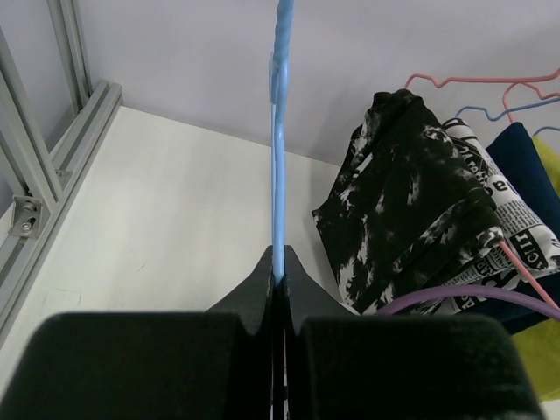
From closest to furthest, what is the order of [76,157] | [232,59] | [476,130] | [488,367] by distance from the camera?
1. [488,367]
2. [76,157]
3. [232,59]
4. [476,130]

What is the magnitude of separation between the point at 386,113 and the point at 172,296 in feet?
1.28

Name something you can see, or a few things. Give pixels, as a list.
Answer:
- empty blue hanger (279, 132)
- purple cable (472, 293)

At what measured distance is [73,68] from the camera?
1.992 ft

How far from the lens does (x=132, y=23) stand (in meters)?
0.56

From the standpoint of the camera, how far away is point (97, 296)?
1.523 ft

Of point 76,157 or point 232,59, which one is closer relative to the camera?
point 76,157

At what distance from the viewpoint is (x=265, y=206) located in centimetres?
63.4

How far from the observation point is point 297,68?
0.60 m

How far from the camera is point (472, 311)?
40.7cm

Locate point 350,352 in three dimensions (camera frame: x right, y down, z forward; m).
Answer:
(0.006, 0.013, 0.032)

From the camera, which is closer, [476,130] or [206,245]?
[206,245]

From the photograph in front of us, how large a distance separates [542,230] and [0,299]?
1.938 feet

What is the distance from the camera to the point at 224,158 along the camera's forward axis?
2.214 ft

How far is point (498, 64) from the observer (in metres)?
0.57

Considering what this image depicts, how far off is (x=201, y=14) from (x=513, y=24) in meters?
0.48

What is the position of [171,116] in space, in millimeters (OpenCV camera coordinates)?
(-230, -197, 701)

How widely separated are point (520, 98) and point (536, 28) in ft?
0.43
